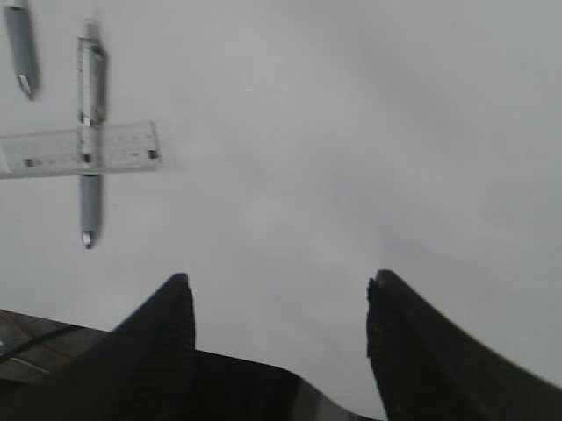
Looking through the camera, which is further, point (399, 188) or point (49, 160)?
point (49, 160)

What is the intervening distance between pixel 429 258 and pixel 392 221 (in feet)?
0.101

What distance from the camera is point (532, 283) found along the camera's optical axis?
245 mm

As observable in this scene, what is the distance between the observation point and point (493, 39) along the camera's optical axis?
0.220 m

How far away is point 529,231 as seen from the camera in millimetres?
239

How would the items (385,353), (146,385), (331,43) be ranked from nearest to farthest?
(146,385) < (385,353) < (331,43)

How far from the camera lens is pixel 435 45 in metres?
0.227

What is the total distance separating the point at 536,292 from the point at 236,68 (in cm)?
21.4

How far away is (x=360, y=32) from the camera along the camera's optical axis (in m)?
0.233

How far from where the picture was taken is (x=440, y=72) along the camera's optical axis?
22.9cm

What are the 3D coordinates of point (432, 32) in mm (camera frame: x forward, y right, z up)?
(225, 78, 84)

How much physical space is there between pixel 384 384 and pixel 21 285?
1.067 ft

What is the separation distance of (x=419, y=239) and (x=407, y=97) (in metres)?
0.082

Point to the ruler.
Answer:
[79,148]

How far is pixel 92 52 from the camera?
0.261m

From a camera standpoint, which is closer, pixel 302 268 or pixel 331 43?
pixel 331 43

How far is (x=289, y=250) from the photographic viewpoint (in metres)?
0.275

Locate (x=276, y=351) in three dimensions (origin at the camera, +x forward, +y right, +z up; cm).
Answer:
(29.7, -0.5, -10.8)
